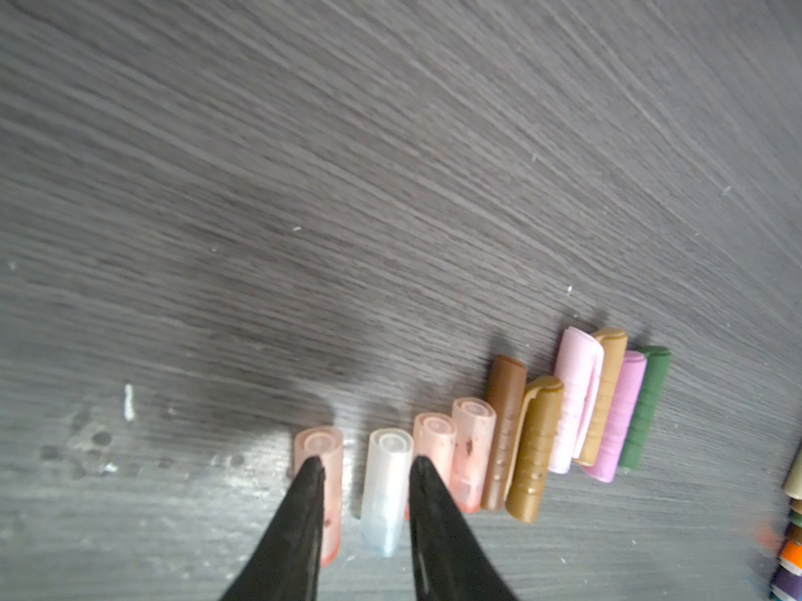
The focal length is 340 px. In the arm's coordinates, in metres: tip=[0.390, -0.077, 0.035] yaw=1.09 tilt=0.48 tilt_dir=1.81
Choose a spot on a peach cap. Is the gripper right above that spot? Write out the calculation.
Peach cap: pixel (320, 442)
Spot straight below the gripper: (343, 447)
Gap right in the image ≈ -0.007 m
Gap up in the image ≈ 0.003 m
Image right, in the arm's axes = (cos(yaw), sin(yaw)) = (cos(1.09), sin(1.09)) = (0.462, 0.887)
Image up, in the arm's axes = (-sin(yaw), cos(yaw)) = (-0.887, 0.462)
Move = gap right × image right + gap up × image up = -0.007 × (0.462, 0.887) + 0.003 × (-0.887, 0.462) = (-0.006, -0.005) m
Goal = tip + move = (0.390, -0.077) + (-0.006, -0.005) = (0.384, -0.082) m
Length of the move = √((-0.006)² + (-0.005)²) = 0.008 m
Lined up (within 0.02 m)? 0.008 < 0.02, so yes
